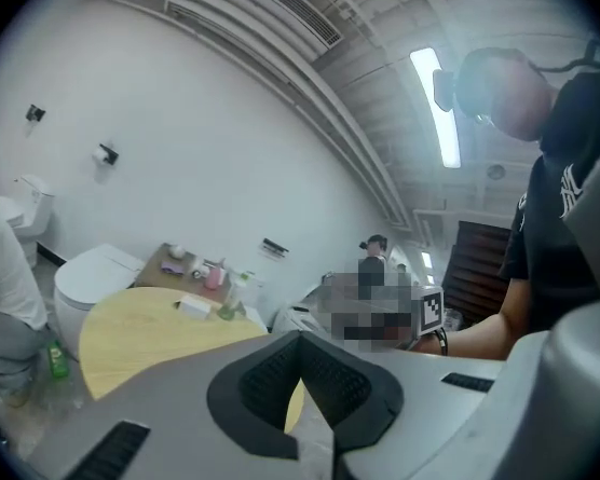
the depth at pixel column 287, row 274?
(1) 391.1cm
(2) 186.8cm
2
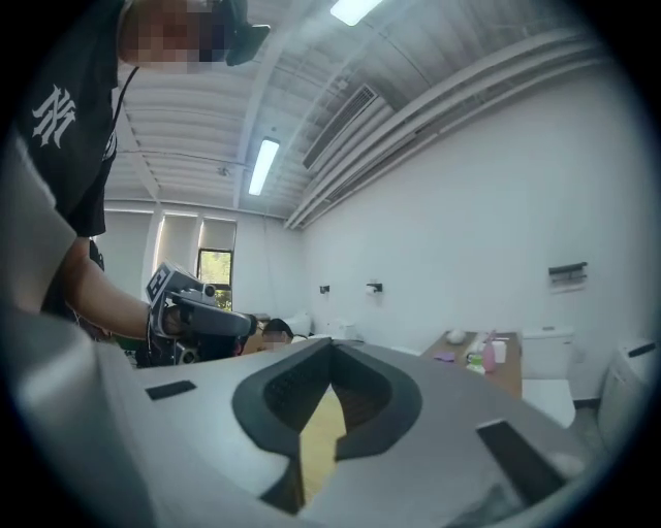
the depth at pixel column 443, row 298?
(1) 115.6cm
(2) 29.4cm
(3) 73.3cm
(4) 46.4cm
1
